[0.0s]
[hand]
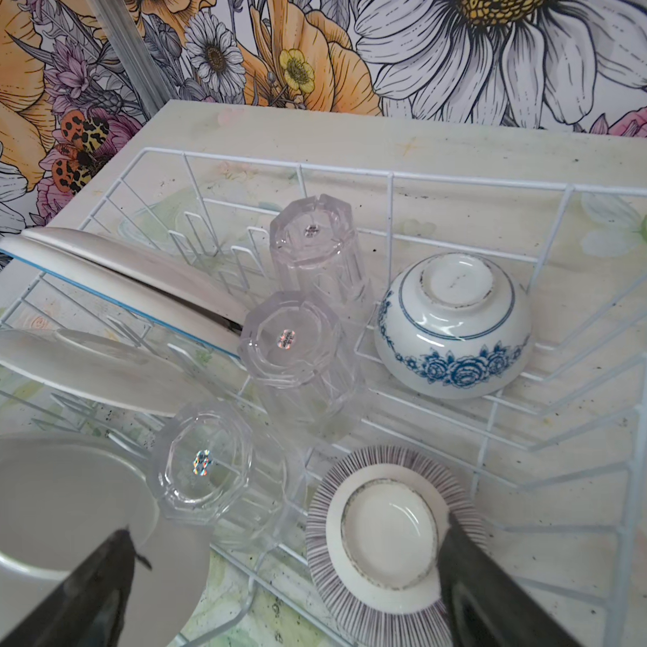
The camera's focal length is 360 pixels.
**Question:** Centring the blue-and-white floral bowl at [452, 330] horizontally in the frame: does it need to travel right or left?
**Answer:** Left.

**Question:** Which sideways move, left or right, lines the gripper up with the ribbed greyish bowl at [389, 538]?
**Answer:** Right.

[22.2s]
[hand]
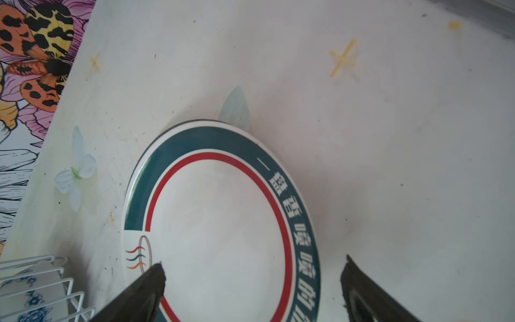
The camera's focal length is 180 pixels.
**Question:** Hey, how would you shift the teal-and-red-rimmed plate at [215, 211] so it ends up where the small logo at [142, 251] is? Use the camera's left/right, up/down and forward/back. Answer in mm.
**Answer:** 74 mm left; 39 mm down; 18 mm forward.

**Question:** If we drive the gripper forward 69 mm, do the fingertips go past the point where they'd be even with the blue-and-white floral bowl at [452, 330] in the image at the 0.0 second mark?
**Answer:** No.

